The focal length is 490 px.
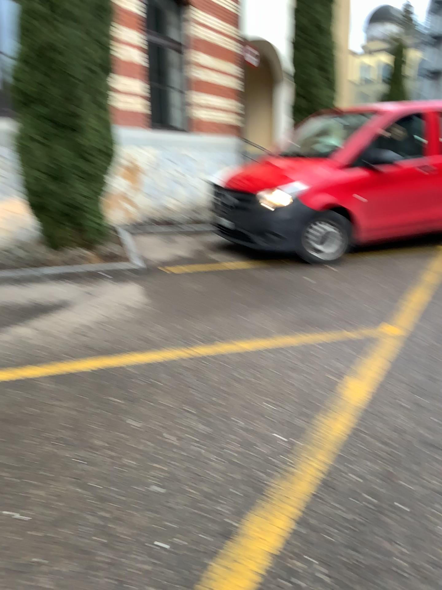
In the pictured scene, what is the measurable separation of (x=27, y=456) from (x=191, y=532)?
3.04ft

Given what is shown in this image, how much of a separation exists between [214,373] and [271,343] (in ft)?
1.71

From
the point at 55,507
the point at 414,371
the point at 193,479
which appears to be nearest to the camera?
the point at 55,507

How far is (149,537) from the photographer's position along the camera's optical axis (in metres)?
1.74

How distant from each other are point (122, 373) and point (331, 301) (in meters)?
2.13

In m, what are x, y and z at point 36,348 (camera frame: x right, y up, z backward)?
(-1.33, -0.43, -3.54)

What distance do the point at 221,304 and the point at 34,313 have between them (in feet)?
5.08

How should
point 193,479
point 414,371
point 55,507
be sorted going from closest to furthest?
point 55,507 < point 193,479 < point 414,371

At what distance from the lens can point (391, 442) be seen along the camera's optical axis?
93.0 inches

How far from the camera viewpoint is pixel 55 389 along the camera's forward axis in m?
2.82

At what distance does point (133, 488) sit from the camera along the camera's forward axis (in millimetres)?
2006

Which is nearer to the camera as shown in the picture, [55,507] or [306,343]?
[55,507]

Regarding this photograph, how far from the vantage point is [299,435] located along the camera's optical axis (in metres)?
2.38

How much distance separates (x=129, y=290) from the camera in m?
4.73

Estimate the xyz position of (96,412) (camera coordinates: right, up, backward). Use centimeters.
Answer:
(-65, -66, -258)

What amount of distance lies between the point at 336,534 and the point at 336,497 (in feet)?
0.67

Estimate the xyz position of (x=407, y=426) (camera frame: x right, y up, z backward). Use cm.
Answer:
(98, -72, -254)

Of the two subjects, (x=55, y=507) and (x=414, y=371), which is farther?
(x=414, y=371)

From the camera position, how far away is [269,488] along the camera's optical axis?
1943 mm

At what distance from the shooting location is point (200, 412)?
258cm

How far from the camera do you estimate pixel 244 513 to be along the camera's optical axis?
186 cm

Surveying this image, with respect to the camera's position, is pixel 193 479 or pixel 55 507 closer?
pixel 55 507

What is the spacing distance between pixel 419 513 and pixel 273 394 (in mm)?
1009
